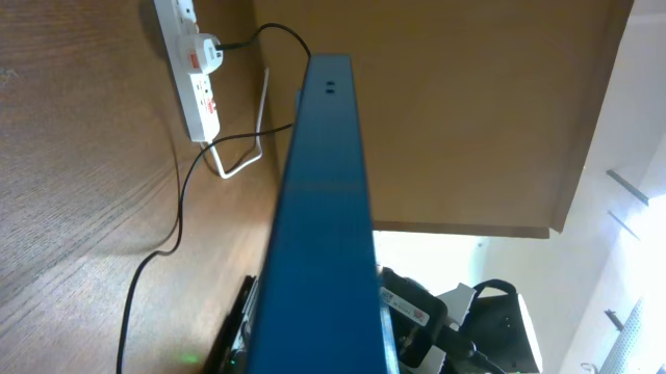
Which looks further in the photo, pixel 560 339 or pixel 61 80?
pixel 560 339

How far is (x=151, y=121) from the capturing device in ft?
1.373

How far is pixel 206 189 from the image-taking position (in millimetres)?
558

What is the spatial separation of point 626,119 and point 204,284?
269.5 centimetres

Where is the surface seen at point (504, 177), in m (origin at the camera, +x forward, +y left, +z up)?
(0.902, -0.457, 0.029)

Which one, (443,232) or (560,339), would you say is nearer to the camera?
(443,232)

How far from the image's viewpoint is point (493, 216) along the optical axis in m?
0.962

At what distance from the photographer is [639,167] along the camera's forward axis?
227.0 cm

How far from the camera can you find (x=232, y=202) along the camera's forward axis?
0.661 m

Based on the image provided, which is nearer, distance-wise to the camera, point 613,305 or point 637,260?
point 637,260

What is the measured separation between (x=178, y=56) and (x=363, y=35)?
18.43 inches

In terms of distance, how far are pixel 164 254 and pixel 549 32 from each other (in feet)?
2.848

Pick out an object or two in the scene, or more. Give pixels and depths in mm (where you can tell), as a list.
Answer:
- thin black charger cable (180,209)
- white plug (209,50): 454 mm

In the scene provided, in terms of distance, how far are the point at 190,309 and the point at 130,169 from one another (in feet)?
0.777

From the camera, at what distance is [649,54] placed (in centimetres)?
196.1

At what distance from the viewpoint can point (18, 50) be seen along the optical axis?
0.263m

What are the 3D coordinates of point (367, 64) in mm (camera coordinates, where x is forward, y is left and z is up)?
(811, -82, 296)

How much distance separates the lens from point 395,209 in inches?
39.11
